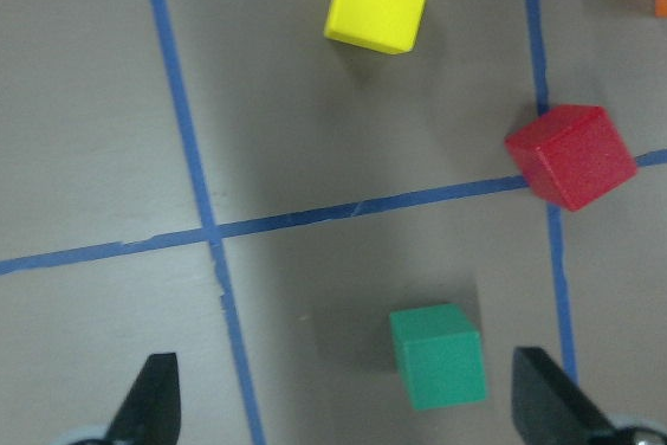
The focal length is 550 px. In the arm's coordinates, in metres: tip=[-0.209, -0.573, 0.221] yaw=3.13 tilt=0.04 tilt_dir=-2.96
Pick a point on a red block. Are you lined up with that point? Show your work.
Red block: pixel (572, 156)
Going straight down, the gripper lands at: (306, 214)
Error right in the image: about 0.160 m
Error up in the image: about 0.042 m
Image right, in the arm's axes = (cos(yaw), sin(yaw)) = (cos(3.13), sin(3.13)) = (-1.000, 0.012)
Image up, in the arm's axes = (-sin(yaw), cos(yaw)) = (-0.012, -1.000)
Move = error right * image right + error up * image up = 0.160 * (-1.000, 0.012) + 0.042 * (-0.012, -1.000) = (-0.161, -0.040) m
Target = tip + move = (-0.209, -0.573) + (-0.161, -0.040) = (-0.370, -0.613) m
Length of the move = sqrt((-0.161)^2 + (-0.040)^2) = 0.166 m
Lined up (within 0.02 m)? 0.166 >= 0.02, so no
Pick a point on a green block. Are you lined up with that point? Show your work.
Green block: pixel (435, 341)
Going straight down, the gripper lands at: (306, 214)
Error right in the image: about 0.078 m
Error up in the image: about -0.074 m
Image right, in the arm's axes = (cos(yaw), sin(yaw)) = (cos(3.13), sin(3.13)) = (-1.000, 0.012)
Image up, in the arm's axes = (-sin(yaw), cos(yaw)) = (-0.012, -1.000)
Move = error right * image right + error up * image up = 0.078 * (-1.000, 0.012) + (-0.074) * (-0.012, -1.000) = (-0.077, 0.075) m
Target = tip + move = (-0.209, -0.573) + (-0.077, 0.075) = (-0.286, -0.498) m
Length of the move = sqrt((-0.077)^2 + 0.075^2) = 0.107 m
Lined up (within 0.02 m)? 0.107 >= 0.02, so no
